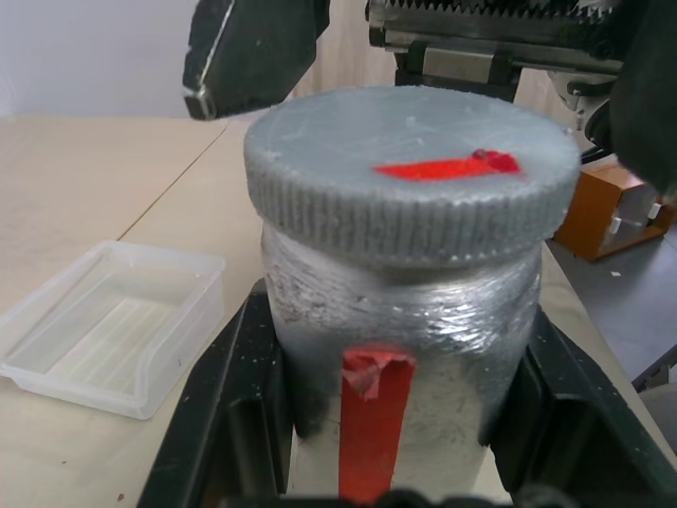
true distance the spot at pixel (44, 448) to the spot at pixel (53, 343): 7.0 cm
depth offset the spot at pixel (44, 448) relative to the jar at (401, 349): 14.8 cm
the spot at pixel (445, 44) observed depth: 9.8 cm
range to the spot at pixel (438, 275): 5.3 cm
farther item, the spot at pixel (53, 343) vs the spot at pixel (390, 417): the spot at pixel (53, 343)
